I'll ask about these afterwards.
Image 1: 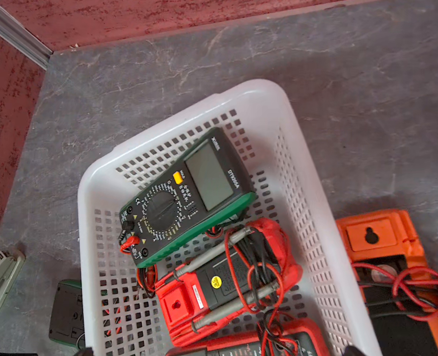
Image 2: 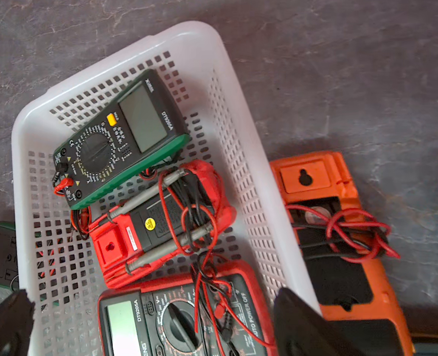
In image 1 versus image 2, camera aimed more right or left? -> Left.
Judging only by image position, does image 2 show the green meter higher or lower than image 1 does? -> Higher.
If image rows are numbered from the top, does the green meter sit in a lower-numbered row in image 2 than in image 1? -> Yes.
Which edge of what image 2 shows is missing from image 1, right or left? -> Right.
